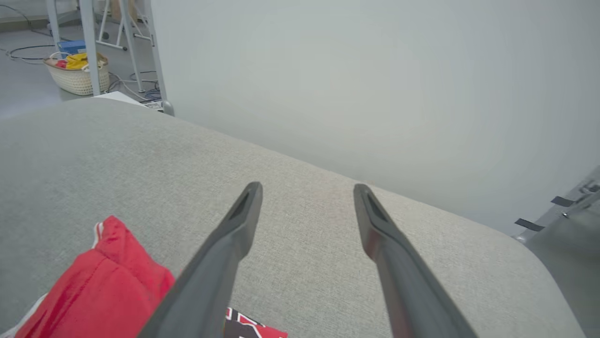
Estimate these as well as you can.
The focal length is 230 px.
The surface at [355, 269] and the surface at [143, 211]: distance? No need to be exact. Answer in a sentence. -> From the surface at [355, 269] to the surface at [143, 211] it is 287 mm.
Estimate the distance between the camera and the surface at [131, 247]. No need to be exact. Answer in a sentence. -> The camera's distance to the surface at [131, 247] comes out to 224 mm.
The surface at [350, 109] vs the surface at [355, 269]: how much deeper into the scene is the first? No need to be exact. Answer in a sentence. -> Measured from the camera, the surface at [350, 109] sits behind the surface at [355, 269] by 286 mm.
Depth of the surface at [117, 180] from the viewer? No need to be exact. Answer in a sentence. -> Measured from the camera, the surface at [117, 180] is 337 mm away.
